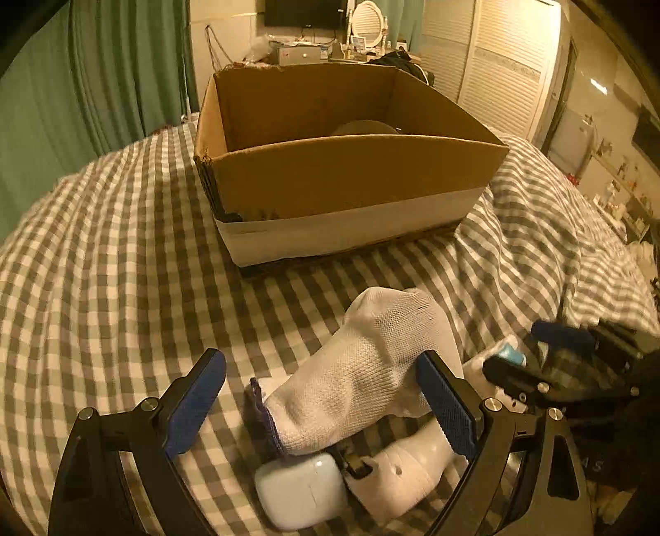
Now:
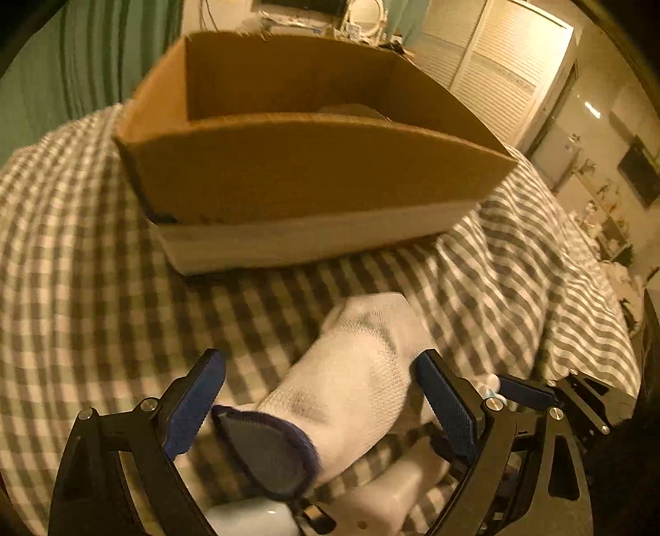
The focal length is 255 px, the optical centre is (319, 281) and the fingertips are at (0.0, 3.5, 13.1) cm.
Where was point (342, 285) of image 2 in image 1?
[374, 270]
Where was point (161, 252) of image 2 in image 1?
[219, 252]
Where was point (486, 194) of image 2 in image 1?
[490, 183]
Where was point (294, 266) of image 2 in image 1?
[332, 256]
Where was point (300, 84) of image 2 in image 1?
[317, 106]
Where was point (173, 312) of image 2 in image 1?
[231, 300]
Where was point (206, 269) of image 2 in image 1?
[260, 261]
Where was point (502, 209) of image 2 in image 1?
[512, 196]
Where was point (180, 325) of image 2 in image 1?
[237, 310]
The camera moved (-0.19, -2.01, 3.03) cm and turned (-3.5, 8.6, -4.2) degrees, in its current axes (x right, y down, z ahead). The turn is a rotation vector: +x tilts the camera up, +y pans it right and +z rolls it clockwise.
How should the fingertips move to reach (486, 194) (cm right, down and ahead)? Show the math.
In image 1: (490, 183)
Lens distortion: too large to triangulate
Depth ~ 14.6 cm
Right of the camera ~ 11.9 cm
Down from the camera ~ -6.2 cm
From the fingertips = (right, down, depth) - fingertips = (11.9, -6.2, 14.6) - (0.0, 3.5, 13.1) = (11.9, -9.7, 1.5) cm
Is that point where the fingertips would close? no
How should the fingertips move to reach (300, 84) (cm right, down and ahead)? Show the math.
In image 1: (317, 106)
Lens distortion: too large to triangulate
Depth ~ 19.4 cm
Right of the camera ~ -1.9 cm
Down from the camera ~ -19.3 cm
From the fingertips = (right, down, depth) - fingertips = (-1.9, -19.3, 19.4) - (0.0, 3.5, 13.1) = (-1.9, -22.8, 6.3) cm
Is that point where the fingertips would close? no
